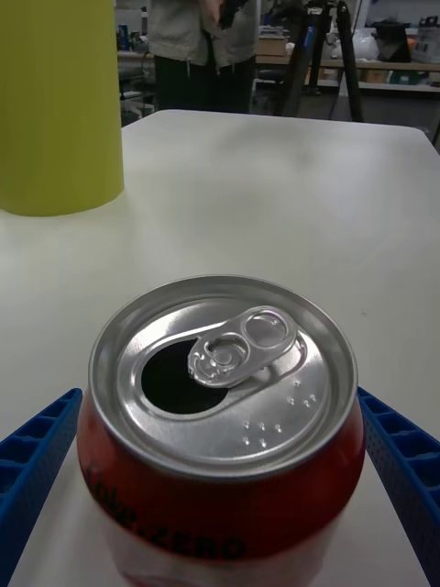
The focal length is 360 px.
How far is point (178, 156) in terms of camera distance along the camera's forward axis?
0.602 m

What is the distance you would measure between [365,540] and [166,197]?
40.4cm

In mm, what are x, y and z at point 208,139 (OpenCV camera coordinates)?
(-19, -296, 684)

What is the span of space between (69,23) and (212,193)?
0.229m

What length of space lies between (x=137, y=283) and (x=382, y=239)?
0.260m

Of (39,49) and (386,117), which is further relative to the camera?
(386,117)

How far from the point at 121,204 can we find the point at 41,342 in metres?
0.241

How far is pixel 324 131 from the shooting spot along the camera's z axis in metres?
0.748

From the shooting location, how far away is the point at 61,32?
0.316 metres

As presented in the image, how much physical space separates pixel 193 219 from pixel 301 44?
43.37 inches

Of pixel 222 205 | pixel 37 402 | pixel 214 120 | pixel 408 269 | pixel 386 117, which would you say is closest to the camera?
pixel 37 402

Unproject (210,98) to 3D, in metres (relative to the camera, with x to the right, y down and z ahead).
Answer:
(-0.035, -0.844, 1.536)

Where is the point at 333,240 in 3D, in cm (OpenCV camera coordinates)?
(12.1, -5.8, 37.9)

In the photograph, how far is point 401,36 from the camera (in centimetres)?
194.7

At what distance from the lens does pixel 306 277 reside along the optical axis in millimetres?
323

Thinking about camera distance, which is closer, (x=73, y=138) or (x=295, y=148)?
(x=73, y=138)

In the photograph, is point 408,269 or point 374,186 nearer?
point 408,269

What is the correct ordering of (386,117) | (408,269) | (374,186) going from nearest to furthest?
(408,269), (374,186), (386,117)

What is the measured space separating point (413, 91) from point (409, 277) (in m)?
5.251

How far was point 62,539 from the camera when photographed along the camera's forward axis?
6.23 inches

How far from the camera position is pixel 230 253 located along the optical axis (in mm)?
355

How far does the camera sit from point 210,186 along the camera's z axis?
0.495 m

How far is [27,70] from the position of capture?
1.043ft
